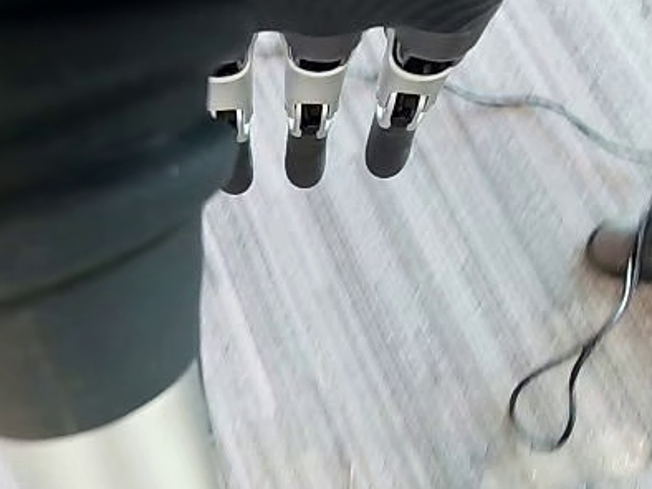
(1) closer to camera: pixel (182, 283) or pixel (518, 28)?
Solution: pixel (182, 283)
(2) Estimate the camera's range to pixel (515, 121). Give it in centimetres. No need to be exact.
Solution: 55
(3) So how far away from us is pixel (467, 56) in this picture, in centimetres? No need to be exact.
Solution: 56
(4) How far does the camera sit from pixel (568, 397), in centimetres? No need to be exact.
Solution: 53
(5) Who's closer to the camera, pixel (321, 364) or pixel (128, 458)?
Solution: pixel (128, 458)
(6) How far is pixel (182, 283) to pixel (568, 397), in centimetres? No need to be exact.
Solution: 55
